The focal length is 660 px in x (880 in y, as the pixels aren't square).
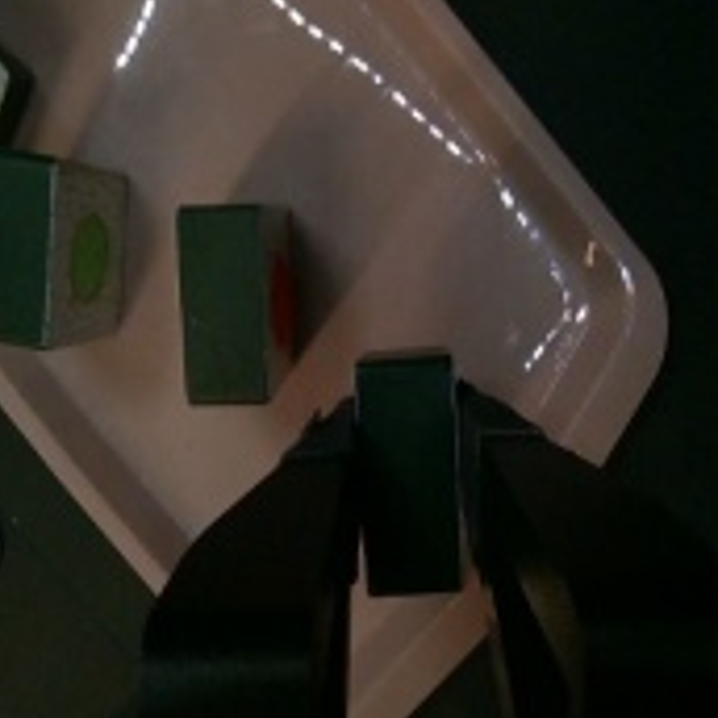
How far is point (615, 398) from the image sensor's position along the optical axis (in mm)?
175

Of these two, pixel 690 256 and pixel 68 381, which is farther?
pixel 68 381

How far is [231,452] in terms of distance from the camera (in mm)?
198

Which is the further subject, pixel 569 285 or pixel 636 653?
pixel 569 285

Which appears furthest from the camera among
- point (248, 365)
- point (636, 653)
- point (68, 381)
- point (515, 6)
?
point (68, 381)

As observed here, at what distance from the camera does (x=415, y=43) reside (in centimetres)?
17.9

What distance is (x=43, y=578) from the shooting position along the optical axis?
210 millimetres

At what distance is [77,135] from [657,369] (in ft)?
0.569

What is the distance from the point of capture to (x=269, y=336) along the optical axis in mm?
159

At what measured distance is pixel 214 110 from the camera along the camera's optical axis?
0.189 metres

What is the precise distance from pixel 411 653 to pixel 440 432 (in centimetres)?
7.8

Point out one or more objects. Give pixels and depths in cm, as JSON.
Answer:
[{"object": "dark sushi block", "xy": [407, 507], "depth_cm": 13.3}, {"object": "pink tray", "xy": [381, 68], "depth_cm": 18.3}]

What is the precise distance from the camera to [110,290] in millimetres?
189

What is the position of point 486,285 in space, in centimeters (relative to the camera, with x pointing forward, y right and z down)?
(18.5, 3.6, -1.6)

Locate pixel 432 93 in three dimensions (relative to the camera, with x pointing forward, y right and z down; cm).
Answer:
(18.2, 2.1, -5.6)

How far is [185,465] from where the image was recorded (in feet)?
0.655

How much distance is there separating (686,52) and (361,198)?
0.095 metres

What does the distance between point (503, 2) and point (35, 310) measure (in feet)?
0.452
